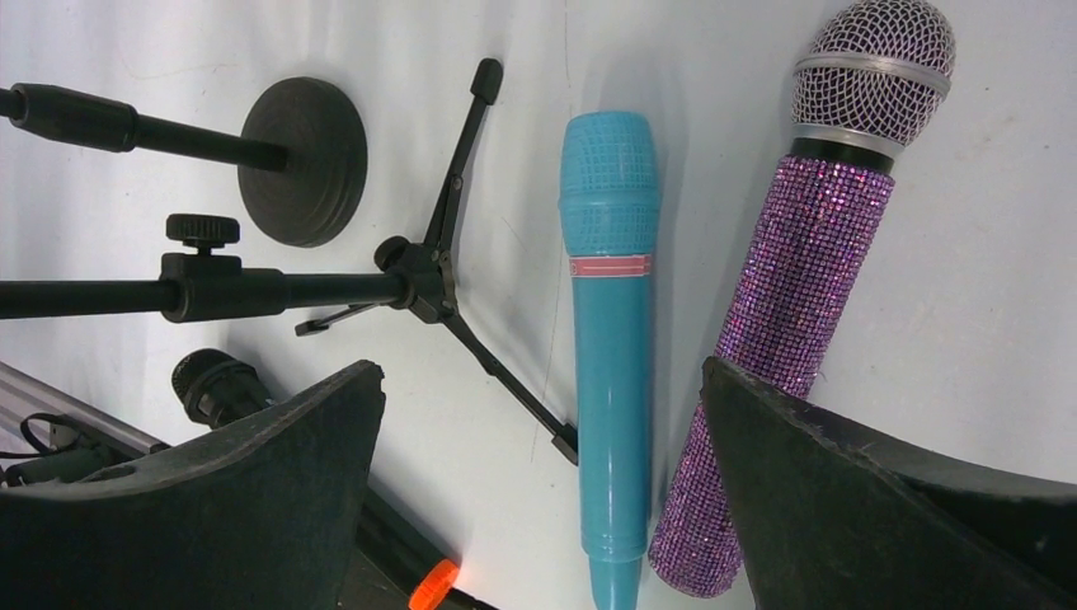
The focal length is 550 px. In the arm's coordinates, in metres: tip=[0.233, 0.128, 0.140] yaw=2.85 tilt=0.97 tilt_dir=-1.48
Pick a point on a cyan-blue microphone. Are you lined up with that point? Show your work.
Cyan-blue microphone: pixel (611, 200)
Going straight down, the gripper lands at: (668, 340)
Error right in the image ≈ -0.012 m
Error up in the image ≈ 0.060 m
Image right, in the arm's axes = (cos(yaw), sin(yaw)) = (cos(2.85), sin(2.85)) = (-0.958, 0.287)
Image up, in the arm's axes = (-sin(yaw), cos(yaw)) = (-0.287, -0.958)
Move = error right · image right + error up · image up = -0.012 · (-0.958, 0.287) + 0.060 · (-0.287, -0.958) = (-0.006, -0.061) m
Goal = tip + move = (0.233, 0.128) + (-0.006, -0.061) = (0.227, 0.067) m
Distance to move = √((-0.006)² + (-0.061)²) = 0.061 m
Lined up (within 0.02 m)? 0.061 ≥ 0.02, so no
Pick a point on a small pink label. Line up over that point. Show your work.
Small pink label: pixel (588, 266)
Going straight down, the gripper lands at: (668, 340)
Error right in the image ≈ -0.024 m
Error up in the image ≈ 0.034 m
Image right, in the arm's axes = (cos(yaw), sin(yaw)) = (cos(2.85), sin(2.85)) = (-0.958, 0.287)
Image up, in the arm's axes = (-sin(yaw), cos(yaw)) = (-0.287, -0.958)
Move = error right · image right + error up · image up = -0.024 · (-0.958, 0.287) + 0.034 · (-0.287, -0.958) = (0.013, -0.039) m
Goal = tip + move = (0.233, 0.128) + (0.013, -0.039) = (0.246, 0.089) m
Distance to move = √(0.013² + (-0.039)²) = 0.041 m
Lined up already (within 0.02 m)? 0.041 ≥ 0.02, so no
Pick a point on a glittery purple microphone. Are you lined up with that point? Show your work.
Glittery purple microphone: pixel (876, 66)
Going straight down, the gripper lands at: (668, 340)
Error right in the image ≈ 0.083 m
Error up in the image ≈ 0.095 m
Image right, in the arm's axes = (cos(yaw), sin(yaw)) = (cos(2.85), sin(2.85)) = (-0.958, 0.287)
Image up, in the arm's axes = (-sin(yaw), cos(yaw)) = (-0.287, -0.958)
Move = error right · image right + error up · image up = 0.083 · (-0.958, 0.287) + 0.095 · (-0.287, -0.958) = (-0.107, -0.067) m
Goal = tip + move = (0.233, 0.128) + (-0.107, -0.067) = (0.126, 0.061) m
Distance to move = √((-0.107)² + (-0.067)²) = 0.126 m
Lined up (within 0.02 m)? 0.126 ≥ 0.02, so no
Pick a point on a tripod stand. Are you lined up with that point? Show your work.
Tripod stand: pixel (207, 289)
Going straight down, the gripper lands at: (668, 340)
Error right in the image ≈ -0.114 m
Error up in the image ≈ 0.022 m
Image right, in the arm's axes = (cos(yaw), sin(yaw)) = (cos(2.85), sin(2.85)) = (-0.958, 0.287)
Image up, in the arm's axes = (-sin(yaw), cos(yaw)) = (-0.287, -0.958)
Move = error right · image right + error up · image up = -0.114 · (-0.958, 0.287) + 0.022 · (-0.287, -0.958) = (0.103, -0.054) m
Goal = tip + move = (0.233, 0.128) + (0.103, -0.054) = (0.336, 0.074) m
Distance to move = √(0.103² + (-0.054)²) = 0.116 m
Lined up (within 0.02 m)? 0.116 ≥ 0.02, so no
